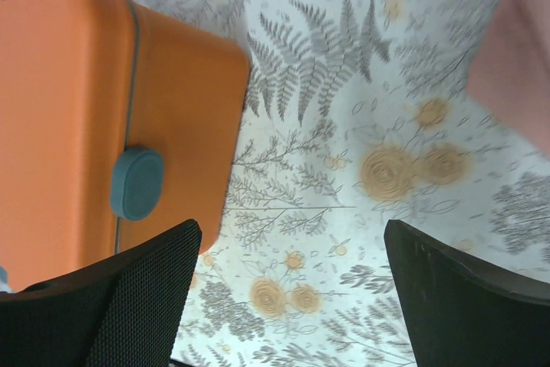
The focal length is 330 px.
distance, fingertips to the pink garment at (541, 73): 18cm
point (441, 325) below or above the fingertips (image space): below
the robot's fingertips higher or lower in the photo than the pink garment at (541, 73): lower
